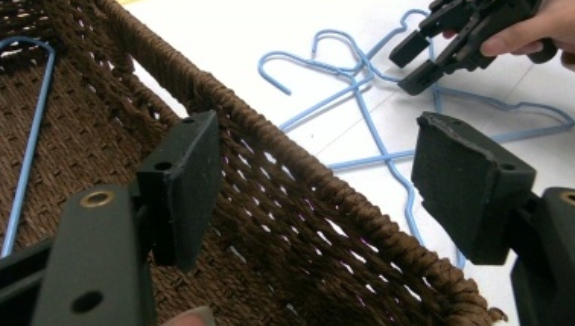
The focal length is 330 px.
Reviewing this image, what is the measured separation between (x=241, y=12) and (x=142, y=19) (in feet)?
0.38

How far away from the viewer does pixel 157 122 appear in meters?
0.21

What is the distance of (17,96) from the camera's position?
0.27m

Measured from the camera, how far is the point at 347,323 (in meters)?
0.16

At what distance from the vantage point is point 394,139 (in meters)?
0.31

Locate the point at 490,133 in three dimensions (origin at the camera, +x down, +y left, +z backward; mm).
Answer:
(-30, -208, -331)

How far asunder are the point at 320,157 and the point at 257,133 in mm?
146

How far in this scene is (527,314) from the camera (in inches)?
2.66

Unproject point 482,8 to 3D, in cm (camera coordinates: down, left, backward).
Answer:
(-13.5, -17.1, -28.2)

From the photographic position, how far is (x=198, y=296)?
0.648 feet

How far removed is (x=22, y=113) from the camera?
263 millimetres

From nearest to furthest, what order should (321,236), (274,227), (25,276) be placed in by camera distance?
(25,276)
(321,236)
(274,227)

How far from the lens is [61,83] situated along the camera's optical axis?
11.42 inches

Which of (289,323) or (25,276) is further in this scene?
(289,323)

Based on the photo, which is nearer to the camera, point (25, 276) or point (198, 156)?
point (25, 276)

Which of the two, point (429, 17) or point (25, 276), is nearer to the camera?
point (25, 276)

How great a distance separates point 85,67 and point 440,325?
0.33 meters

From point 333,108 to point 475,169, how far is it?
24.5cm

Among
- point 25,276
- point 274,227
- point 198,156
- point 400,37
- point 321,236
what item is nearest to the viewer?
point 25,276

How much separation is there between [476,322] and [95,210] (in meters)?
0.10

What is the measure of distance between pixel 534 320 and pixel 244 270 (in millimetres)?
169

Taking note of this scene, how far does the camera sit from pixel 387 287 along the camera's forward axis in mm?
124

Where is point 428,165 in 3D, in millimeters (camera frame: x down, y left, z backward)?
(1, -45, -105)
